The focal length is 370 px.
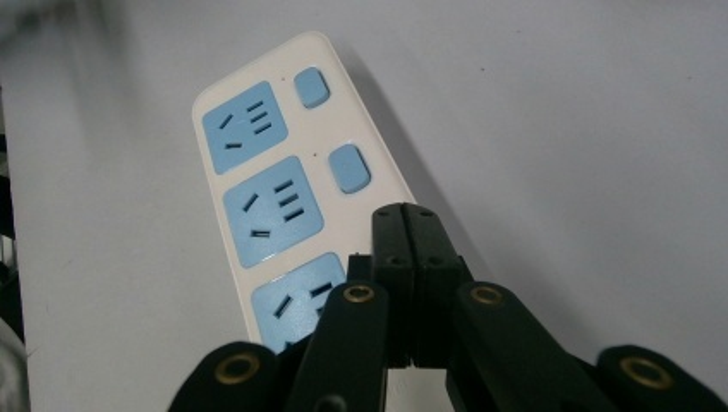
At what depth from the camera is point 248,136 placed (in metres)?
0.15

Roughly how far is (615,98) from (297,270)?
13.9cm

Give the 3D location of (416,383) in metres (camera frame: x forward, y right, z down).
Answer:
(0.087, 0.012, 0.041)

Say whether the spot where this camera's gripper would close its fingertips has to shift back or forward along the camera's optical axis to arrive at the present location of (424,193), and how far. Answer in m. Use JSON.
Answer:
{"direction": "forward", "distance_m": 0.043}

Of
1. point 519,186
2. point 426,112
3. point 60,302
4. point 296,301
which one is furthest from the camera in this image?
point 60,302

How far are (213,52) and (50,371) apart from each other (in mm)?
187

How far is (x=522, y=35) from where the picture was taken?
0.17 m

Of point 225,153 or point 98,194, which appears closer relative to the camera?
point 225,153

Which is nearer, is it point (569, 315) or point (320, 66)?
point (569, 315)

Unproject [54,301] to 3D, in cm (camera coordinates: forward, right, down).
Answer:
(19.2, -16.0, 5.0)

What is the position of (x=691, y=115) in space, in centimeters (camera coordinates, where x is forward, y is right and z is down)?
(13.7, 12.1, -3.3)

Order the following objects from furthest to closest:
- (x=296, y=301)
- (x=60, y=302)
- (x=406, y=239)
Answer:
(x=60, y=302)
(x=296, y=301)
(x=406, y=239)

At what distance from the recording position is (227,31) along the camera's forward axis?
226 millimetres

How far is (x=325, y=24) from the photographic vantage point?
20.5cm

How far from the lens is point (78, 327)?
18.2 cm

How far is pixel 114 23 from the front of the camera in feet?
0.87

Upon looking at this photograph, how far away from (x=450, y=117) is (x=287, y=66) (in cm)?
7.4

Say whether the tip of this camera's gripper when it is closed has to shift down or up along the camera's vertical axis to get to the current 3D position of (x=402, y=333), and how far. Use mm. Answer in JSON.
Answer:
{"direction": "down", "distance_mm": 19}

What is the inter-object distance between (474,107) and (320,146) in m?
0.07

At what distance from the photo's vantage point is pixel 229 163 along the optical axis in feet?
0.50

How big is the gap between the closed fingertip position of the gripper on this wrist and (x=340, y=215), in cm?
2.4

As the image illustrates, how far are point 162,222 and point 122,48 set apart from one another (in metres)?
0.14

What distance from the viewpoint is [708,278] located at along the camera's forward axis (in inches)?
4.68

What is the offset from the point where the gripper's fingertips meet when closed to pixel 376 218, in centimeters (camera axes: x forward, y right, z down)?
(-1.9, -0.5, -0.3)

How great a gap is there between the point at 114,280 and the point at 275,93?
0.13 metres

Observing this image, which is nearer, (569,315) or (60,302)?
(569,315)

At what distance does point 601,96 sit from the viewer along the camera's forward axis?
0.15 meters
